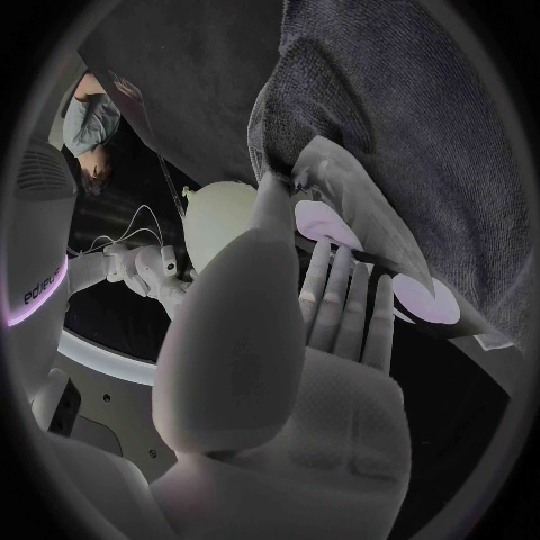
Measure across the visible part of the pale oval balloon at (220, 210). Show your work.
Physical size ~ 12.0 cm
Opposite edges: (185, 243), (247, 186)
Apparent size = sqrt((247 - 185)**2 + (243 - 186)**2) = 84 px
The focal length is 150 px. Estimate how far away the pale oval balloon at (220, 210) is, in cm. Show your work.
Depth = focal length * physical size / apparent size = 150 * 12.0 / 84 = 21.4 cm
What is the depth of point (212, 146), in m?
0.186
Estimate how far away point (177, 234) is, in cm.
102.9
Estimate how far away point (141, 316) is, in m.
1.057
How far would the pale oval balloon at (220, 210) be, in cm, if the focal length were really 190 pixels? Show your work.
Depth = focal length * physical size / apparent size = 190 * 12.0 / 84 = 27.1 cm
